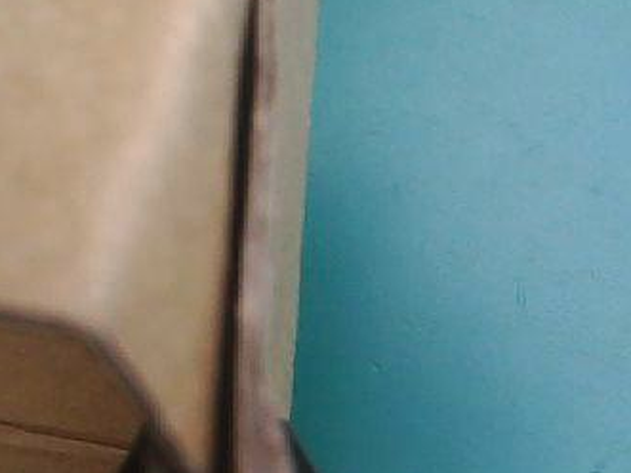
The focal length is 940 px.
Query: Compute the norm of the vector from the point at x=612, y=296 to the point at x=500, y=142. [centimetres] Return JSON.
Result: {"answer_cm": 5.6}
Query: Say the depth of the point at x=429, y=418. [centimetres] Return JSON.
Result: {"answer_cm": 28.7}
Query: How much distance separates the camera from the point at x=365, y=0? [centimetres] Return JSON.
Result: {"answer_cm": 30.5}
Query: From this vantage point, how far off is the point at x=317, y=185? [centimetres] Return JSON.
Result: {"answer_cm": 29.9}
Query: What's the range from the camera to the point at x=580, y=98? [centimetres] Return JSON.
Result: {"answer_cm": 29.5}
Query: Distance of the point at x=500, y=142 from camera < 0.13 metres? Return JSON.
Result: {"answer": false}
